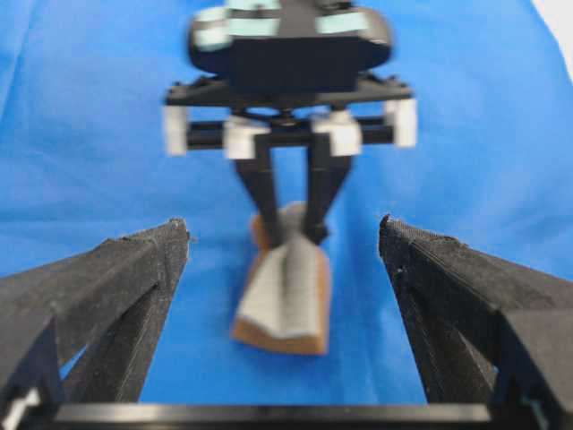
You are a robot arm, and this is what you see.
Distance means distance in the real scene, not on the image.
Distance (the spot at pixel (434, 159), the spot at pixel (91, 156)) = 26.4 centimetres
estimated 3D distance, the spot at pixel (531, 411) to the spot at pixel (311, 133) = 22.0 centimetres
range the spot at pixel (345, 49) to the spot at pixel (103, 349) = 15.5 centimetres
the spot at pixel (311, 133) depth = 29.1 centimetres
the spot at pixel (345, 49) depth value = 23.1 centimetres
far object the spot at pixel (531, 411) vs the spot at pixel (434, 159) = The spot at pixel (434, 159)
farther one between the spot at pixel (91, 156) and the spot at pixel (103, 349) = The spot at pixel (91, 156)
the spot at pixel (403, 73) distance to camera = 49.4 centimetres
